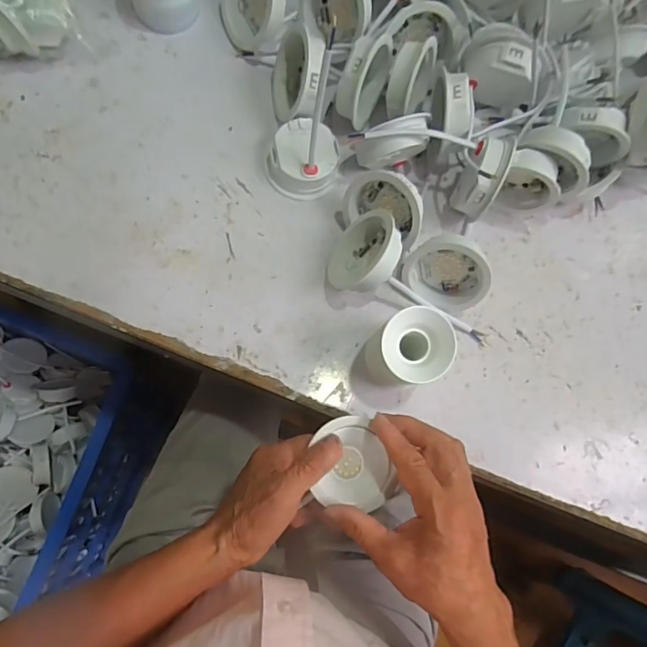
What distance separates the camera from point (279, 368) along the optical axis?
41.9 cm

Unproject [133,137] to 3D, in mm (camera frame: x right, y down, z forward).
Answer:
(-176, -165, 468)

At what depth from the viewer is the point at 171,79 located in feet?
1.600

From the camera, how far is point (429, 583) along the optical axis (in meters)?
0.291

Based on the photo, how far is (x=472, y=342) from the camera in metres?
0.449

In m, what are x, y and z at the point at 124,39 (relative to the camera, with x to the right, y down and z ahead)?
(-0.189, -0.258, 0.492)

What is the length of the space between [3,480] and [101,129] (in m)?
0.563

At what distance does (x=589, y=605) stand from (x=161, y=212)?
3.697 feet

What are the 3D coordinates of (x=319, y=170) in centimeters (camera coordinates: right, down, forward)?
(-0.6, -13.0, 45.5)

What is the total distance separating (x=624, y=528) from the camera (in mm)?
420

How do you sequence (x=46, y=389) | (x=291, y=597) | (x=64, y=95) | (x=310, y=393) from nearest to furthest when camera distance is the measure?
(x=291, y=597) < (x=310, y=393) < (x=64, y=95) < (x=46, y=389)

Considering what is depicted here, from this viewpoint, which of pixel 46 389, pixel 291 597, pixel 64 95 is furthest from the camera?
pixel 46 389

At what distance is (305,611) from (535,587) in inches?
40.91

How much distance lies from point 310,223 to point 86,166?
0.208m

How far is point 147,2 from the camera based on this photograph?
0.482 metres

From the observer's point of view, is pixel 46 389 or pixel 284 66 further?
pixel 46 389

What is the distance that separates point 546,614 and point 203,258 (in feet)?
3.779

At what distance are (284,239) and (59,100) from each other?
0.795ft

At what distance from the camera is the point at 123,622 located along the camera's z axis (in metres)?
0.267

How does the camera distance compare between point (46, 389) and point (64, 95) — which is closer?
point (64, 95)

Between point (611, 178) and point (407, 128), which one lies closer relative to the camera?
point (407, 128)

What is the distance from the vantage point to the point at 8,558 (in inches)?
26.29

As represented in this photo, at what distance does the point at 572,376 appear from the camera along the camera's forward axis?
45.4cm
